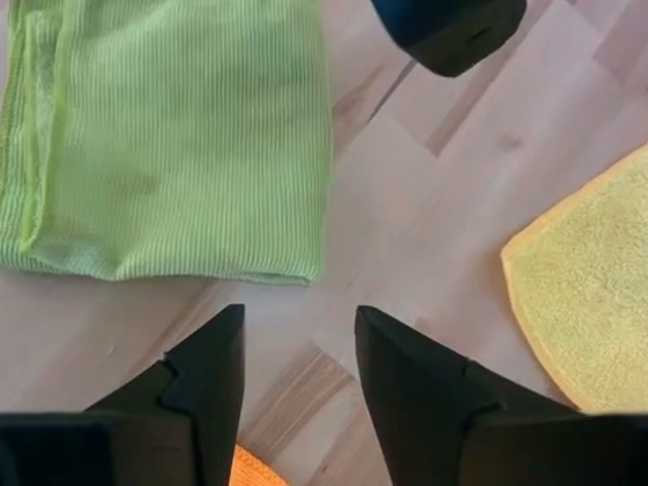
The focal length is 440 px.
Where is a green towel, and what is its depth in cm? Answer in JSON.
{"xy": [166, 162], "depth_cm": 21.7}
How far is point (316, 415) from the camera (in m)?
0.21
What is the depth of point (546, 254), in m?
0.25
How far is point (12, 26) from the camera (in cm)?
21.0
